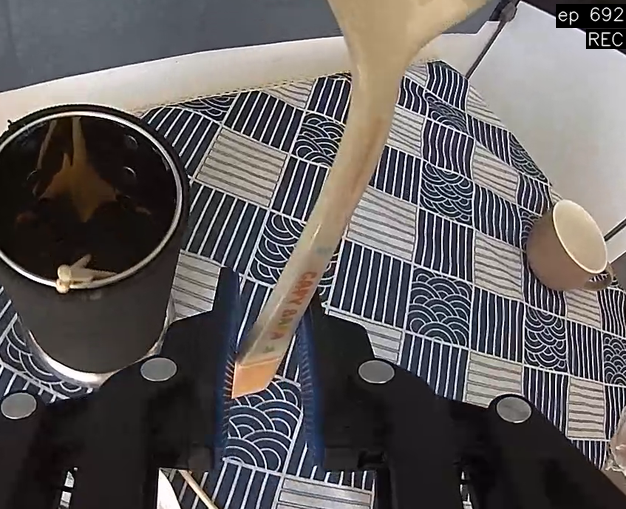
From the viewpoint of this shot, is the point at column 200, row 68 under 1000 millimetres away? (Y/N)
Y.
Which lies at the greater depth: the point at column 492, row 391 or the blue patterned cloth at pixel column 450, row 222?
blue patterned cloth at pixel column 450, row 222
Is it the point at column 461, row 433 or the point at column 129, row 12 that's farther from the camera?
point at column 129, row 12
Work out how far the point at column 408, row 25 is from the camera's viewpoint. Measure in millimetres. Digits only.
74
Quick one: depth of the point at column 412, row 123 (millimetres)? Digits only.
546
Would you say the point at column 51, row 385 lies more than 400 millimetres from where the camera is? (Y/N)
N.
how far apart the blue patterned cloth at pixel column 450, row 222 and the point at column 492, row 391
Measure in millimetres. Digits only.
191
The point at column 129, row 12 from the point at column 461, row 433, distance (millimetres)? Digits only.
431
